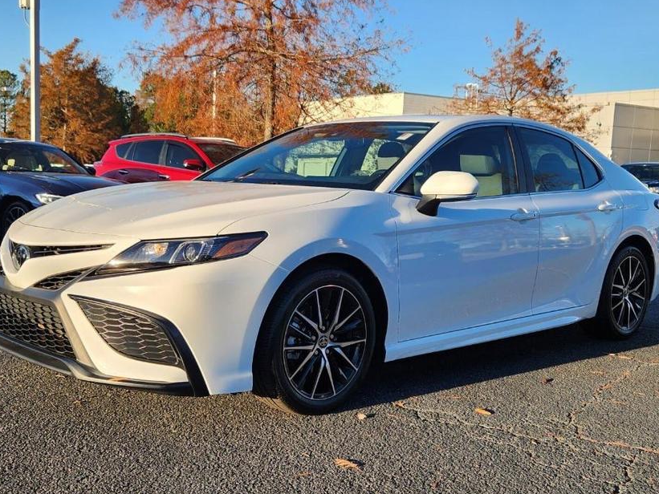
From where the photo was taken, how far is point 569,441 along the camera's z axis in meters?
3.53

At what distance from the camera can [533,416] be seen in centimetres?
384

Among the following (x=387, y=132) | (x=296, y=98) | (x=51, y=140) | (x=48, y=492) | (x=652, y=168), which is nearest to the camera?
(x=48, y=492)

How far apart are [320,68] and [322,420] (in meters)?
12.2

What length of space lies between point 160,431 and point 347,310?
1067 millimetres

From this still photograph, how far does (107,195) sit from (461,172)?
6.37ft

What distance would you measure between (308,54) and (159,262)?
12335 millimetres

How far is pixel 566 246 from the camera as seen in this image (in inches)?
193

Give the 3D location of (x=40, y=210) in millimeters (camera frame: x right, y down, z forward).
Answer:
(-1570, -198, 4048)

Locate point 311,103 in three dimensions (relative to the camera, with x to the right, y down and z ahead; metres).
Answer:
(-0.39, -3.01, 15.64)

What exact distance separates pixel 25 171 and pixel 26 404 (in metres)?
6.71

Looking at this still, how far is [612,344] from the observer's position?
5545 millimetres

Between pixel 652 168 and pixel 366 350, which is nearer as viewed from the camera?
pixel 366 350

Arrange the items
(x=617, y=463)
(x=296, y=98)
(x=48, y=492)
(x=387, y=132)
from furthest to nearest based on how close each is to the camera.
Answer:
1. (x=296, y=98)
2. (x=387, y=132)
3. (x=617, y=463)
4. (x=48, y=492)

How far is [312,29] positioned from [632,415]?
488 inches

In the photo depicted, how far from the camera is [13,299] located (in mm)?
3553

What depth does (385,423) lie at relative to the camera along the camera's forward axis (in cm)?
364

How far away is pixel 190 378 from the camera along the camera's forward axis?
3.23 meters

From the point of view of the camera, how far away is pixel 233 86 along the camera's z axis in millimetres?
15438

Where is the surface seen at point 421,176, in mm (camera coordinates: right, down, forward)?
(519, -398, 4248)

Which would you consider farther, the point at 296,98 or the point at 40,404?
the point at 296,98

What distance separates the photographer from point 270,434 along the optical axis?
343 cm

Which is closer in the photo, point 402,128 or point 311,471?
point 311,471
